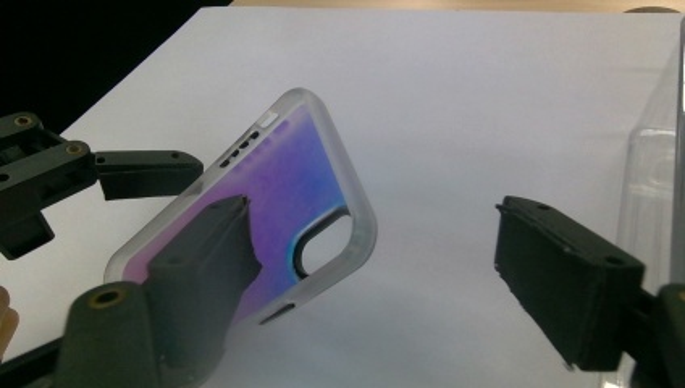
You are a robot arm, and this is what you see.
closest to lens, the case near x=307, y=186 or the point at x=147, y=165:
The case near x=307, y=186.
